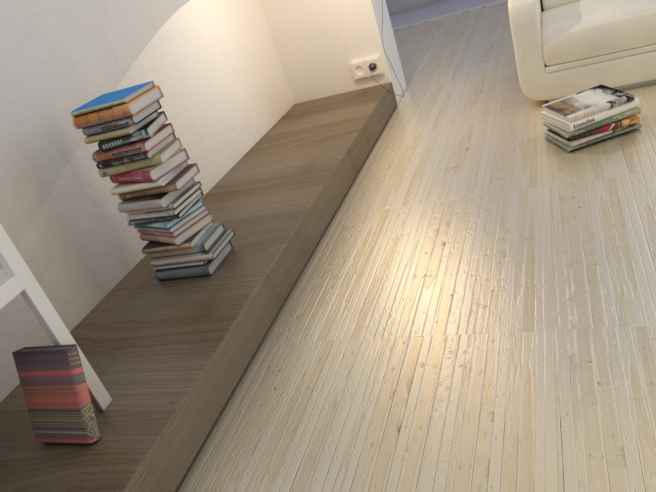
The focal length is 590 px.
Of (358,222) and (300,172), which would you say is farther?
(300,172)

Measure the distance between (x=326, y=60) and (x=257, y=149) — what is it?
2.95 ft

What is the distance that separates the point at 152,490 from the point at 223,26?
105 inches

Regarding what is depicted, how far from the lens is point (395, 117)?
147 inches

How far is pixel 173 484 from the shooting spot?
153cm

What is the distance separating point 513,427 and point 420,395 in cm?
26

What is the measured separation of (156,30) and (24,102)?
928 millimetres

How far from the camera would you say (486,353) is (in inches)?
64.8

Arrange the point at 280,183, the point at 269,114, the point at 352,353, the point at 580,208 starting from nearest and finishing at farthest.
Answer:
1. the point at 352,353
2. the point at 580,208
3. the point at 280,183
4. the point at 269,114

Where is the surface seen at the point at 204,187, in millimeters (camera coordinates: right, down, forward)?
(-630, -301, 3034)

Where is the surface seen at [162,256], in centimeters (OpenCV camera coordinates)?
(-63, 4, 228)

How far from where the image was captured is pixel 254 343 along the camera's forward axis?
1965 mm

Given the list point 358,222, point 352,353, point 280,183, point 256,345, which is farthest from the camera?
point 280,183

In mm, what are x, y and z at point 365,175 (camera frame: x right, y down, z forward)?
(194, -360, 3041)

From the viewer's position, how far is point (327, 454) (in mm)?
1505

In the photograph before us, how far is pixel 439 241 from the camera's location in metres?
2.25

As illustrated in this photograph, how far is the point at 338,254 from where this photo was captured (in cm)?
240

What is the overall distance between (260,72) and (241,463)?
2.73 metres

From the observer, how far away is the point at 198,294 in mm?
2108

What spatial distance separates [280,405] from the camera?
172cm

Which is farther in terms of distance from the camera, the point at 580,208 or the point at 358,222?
the point at 358,222

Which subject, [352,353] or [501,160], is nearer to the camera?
[352,353]

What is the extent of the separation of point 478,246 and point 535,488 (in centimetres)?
103
